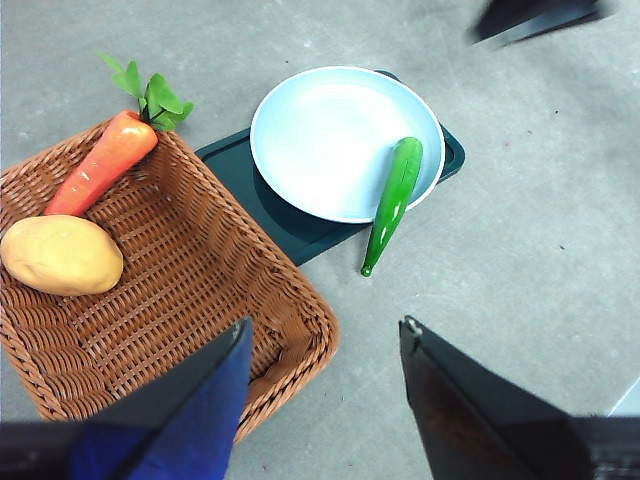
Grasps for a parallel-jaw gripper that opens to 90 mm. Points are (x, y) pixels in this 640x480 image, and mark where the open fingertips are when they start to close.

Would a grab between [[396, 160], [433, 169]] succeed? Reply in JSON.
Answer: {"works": false, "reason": "too_narrow"}

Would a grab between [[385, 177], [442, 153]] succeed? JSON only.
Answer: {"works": false, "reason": "off_balance"}

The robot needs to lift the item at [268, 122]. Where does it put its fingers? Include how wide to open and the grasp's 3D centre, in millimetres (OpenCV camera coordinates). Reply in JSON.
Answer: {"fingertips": [[380, 158], [448, 171]], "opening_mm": 72, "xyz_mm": [91, -79, 475]}

